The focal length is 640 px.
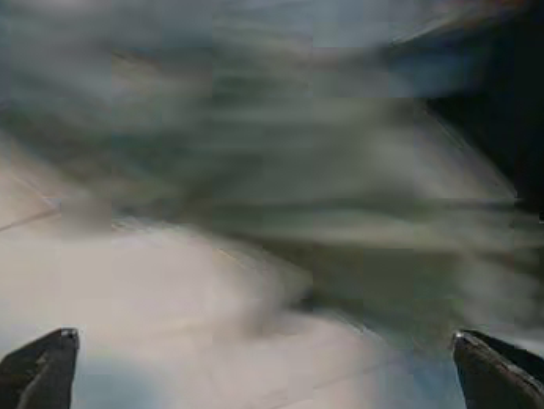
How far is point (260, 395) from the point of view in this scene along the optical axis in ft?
2.894

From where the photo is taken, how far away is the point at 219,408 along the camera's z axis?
870 mm

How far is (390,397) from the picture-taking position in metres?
0.883

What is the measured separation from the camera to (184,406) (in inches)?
34.28

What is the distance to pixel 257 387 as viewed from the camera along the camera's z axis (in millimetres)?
888

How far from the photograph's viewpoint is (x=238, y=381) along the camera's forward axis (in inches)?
35.21
